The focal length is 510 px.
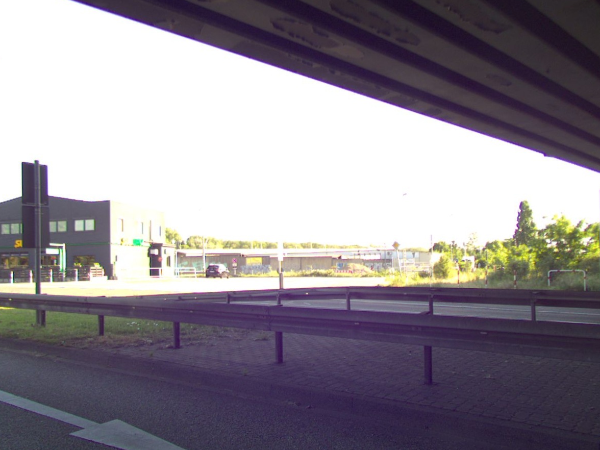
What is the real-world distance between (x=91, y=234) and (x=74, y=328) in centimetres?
4015

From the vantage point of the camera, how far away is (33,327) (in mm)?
10448

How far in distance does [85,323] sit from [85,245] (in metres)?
39.7

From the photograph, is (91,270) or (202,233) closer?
(91,270)

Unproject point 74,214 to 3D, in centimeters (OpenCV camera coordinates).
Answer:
(-2179, -95, 4794)

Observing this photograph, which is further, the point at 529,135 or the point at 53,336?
the point at 529,135

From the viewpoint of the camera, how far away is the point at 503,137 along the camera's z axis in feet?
50.1

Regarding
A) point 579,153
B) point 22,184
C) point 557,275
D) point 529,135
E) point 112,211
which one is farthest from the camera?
point 112,211

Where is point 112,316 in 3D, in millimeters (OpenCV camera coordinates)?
(-3033, 1424, 7981)

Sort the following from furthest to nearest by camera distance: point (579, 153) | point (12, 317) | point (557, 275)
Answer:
1. point (557, 275)
2. point (579, 153)
3. point (12, 317)

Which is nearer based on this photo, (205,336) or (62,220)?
(205,336)

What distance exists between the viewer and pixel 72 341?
8.38m

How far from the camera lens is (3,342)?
878 cm

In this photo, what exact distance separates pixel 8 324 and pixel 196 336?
17.6ft

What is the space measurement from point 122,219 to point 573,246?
143 ft

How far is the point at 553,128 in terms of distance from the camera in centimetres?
1457

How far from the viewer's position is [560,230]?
5024cm

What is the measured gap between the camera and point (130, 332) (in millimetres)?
9228

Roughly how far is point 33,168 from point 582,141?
15.2 m

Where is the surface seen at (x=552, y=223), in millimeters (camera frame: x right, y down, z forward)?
(24503, -75, 51290)

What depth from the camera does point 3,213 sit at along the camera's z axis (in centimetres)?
4994

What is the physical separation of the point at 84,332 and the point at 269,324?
4628mm

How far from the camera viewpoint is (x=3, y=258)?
49.8 m
